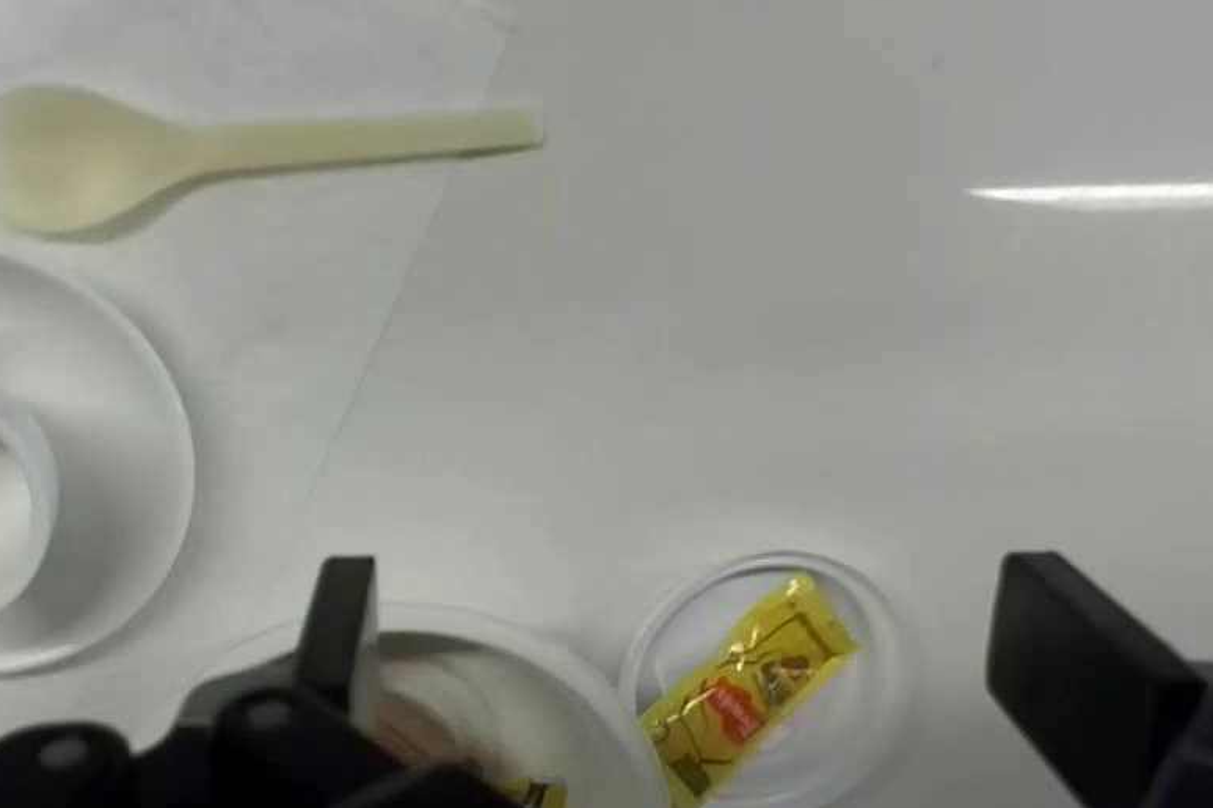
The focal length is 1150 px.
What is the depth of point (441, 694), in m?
0.351
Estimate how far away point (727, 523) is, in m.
0.346
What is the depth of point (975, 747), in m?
0.376
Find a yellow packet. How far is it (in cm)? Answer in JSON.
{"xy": [785, 648], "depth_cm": 35.7}
